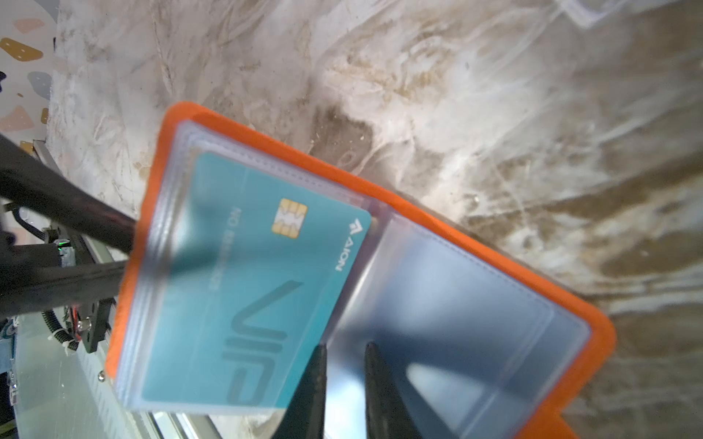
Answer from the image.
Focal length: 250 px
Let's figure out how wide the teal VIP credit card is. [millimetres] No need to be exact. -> Approximately 53 mm.
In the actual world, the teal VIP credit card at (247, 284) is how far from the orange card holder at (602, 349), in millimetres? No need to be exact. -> Approximately 103 mm.
